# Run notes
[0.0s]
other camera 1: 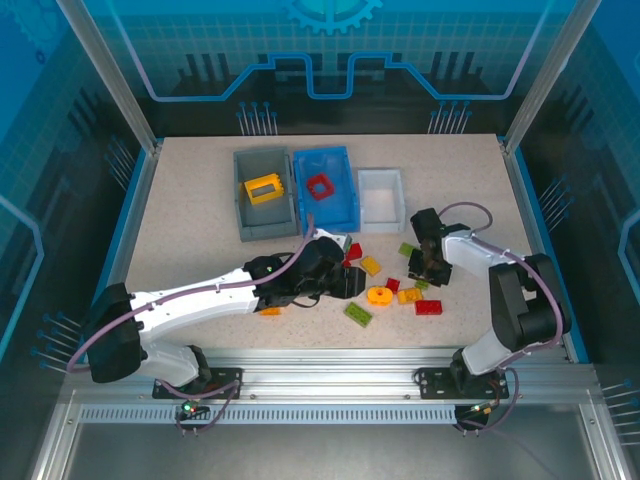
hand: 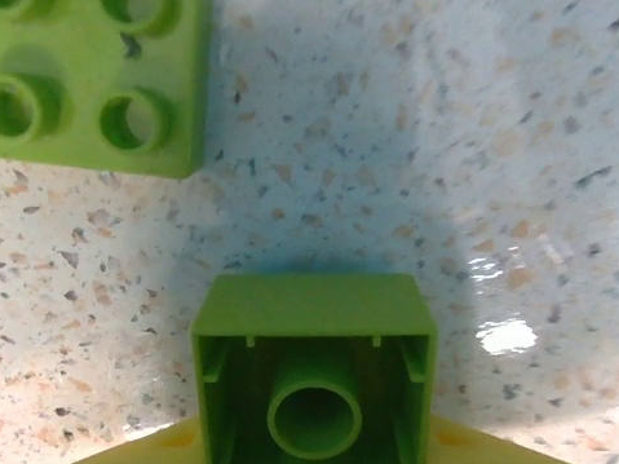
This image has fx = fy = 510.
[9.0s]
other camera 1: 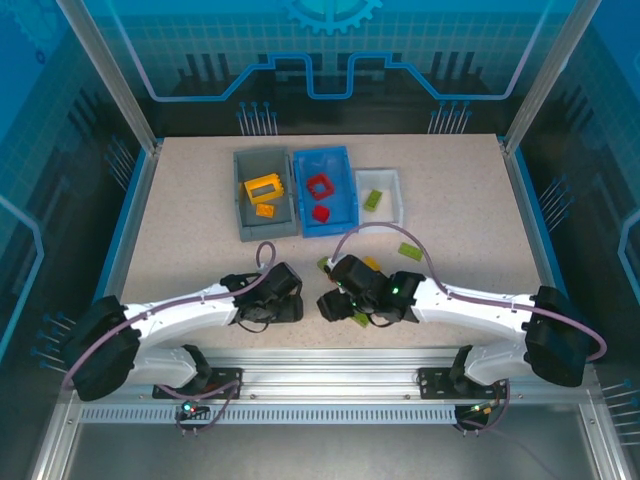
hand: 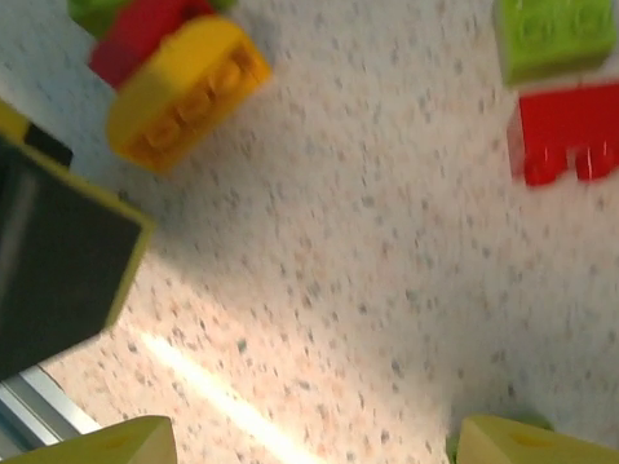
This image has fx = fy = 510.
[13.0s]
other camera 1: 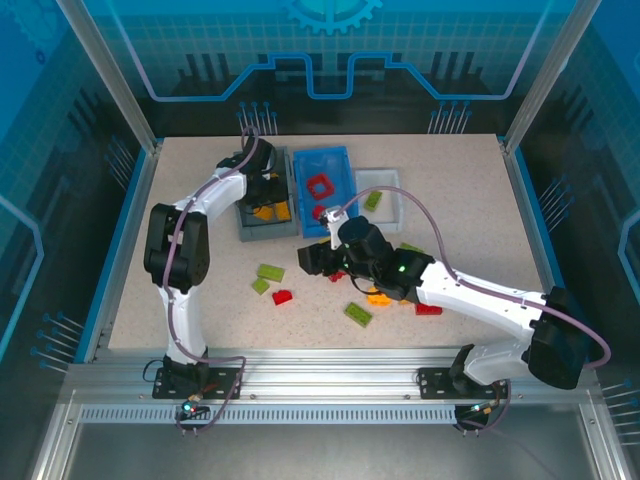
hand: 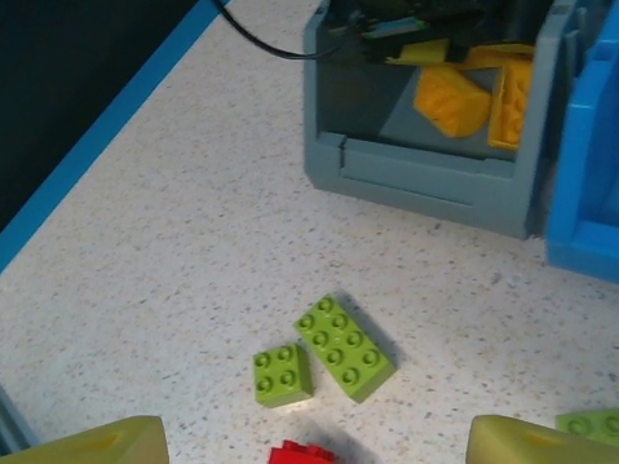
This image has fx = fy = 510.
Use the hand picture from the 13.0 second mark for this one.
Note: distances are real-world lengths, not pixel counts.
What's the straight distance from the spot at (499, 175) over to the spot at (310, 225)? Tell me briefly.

15.8 centimetres

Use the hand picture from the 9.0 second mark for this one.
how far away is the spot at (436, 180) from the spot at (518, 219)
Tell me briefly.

Roughly 3.1 centimetres.

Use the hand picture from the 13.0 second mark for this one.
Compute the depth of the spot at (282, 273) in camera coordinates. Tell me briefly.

37.7 centimetres.

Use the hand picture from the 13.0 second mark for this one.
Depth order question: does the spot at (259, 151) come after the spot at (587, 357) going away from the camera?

yes

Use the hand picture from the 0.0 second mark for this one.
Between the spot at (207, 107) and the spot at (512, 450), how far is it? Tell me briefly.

Close to 7.0 centimetres.

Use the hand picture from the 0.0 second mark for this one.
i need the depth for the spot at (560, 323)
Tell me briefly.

9.1 centimetres or so.

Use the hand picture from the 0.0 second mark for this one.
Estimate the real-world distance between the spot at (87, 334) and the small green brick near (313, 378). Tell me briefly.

They're about 4.8 centimetres apart.

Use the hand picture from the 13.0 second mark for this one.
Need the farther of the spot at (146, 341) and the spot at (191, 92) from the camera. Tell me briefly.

The more distant is the spot at (191, 92).

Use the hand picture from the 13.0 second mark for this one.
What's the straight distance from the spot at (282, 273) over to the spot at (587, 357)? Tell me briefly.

It's about 20.5 centimetres.

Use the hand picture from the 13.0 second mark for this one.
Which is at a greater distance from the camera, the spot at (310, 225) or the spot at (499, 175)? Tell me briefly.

The spot at (310, 225) is further.

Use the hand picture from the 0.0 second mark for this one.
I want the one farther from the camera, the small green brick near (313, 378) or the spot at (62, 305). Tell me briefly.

The spot at (62, 305) is the more distant one.

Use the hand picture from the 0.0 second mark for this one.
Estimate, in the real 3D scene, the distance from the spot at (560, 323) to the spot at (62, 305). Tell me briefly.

9.0 centimetres or so.

